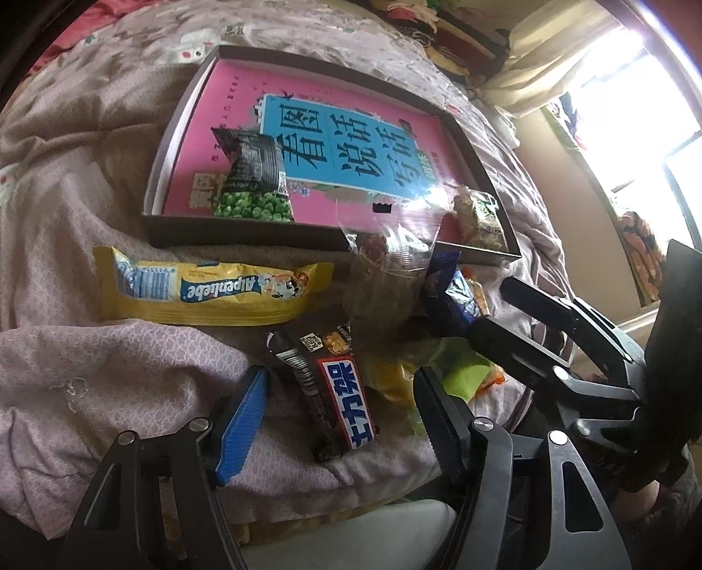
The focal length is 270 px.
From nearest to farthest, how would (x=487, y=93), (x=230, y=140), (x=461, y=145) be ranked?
(x=230, y=140) < (x=461, y=145) < (x=487, y=93)

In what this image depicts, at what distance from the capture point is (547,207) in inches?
49.96

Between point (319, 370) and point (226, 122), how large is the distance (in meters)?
0.193

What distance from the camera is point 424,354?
0.142 m

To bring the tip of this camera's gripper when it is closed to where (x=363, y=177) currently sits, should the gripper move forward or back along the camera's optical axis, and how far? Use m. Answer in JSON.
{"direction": "forward", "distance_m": 0.070}

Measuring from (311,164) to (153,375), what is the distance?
171 millimetres

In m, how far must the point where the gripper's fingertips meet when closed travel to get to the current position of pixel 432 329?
0.055

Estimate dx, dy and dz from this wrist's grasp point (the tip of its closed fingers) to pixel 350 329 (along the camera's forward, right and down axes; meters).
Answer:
(0.006, 0.003, -0.020)

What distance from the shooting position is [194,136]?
0.146 m

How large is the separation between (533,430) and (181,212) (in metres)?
0.375

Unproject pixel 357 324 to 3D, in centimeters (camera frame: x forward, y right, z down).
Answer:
(13.7, 0.6, 1.2)

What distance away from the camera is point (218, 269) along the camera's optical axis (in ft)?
0.364

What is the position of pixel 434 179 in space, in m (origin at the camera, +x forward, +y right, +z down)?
(0.248, 0.091, -0.124)

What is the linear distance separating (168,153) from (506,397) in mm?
321

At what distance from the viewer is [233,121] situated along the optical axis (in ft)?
0.542

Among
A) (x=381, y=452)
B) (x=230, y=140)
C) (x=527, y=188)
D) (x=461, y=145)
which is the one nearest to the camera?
(x=230, y=140)

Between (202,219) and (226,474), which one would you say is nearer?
(226,474)

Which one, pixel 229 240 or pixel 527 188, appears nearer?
pixel 229 240

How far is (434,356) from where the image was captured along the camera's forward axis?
0.144 metres

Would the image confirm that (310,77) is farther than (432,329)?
Yes

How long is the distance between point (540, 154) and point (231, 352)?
195.5cm

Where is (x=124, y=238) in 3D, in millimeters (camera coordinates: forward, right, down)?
(93, -103, -29)

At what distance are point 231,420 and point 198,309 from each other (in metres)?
0.049

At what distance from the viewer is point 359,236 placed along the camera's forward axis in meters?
0.128

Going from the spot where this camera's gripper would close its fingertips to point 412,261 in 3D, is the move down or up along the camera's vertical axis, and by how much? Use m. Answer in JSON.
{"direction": "up", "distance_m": 0.054}

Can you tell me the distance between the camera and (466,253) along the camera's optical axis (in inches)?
7.55

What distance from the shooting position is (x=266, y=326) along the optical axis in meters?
0.125
